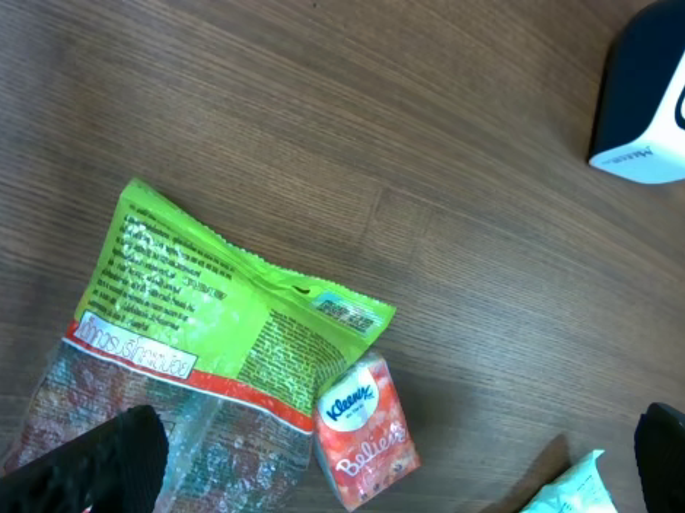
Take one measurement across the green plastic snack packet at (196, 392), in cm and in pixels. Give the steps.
True span ≈ 11.8 cm
Edges: (69, 329), (309, 448)
Apparent span = √((309 − 69)² + (448 − 329)²) = 268 px
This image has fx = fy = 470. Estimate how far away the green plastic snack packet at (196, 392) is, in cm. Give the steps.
Distance = focal length × true span / apparent span = 470 × 11.8 / 268 = 20.7 cm
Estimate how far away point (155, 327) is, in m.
0.20
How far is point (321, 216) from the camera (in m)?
0.27
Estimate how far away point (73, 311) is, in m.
0.21
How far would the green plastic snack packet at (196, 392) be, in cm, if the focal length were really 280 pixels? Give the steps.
Distance = focal length × true span / apparent span = 280 × 11.8 / 268 = 12.3 cm
